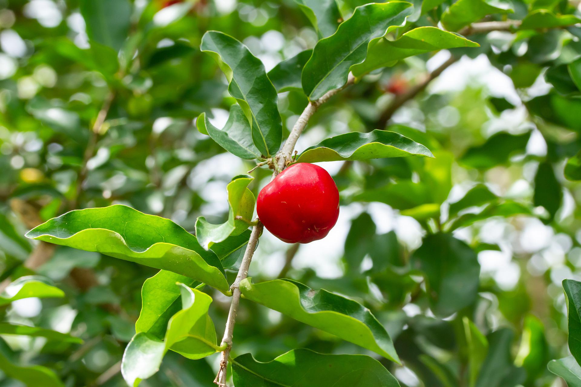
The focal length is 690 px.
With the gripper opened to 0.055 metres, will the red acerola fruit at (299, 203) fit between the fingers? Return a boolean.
True

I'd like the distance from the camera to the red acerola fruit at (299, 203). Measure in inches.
7.3 inches.

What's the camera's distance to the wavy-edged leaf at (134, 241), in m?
0.184 metres.

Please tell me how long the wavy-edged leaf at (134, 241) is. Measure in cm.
5.0 centimetres.

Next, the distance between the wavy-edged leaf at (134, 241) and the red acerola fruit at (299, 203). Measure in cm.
4.5 centimetres.

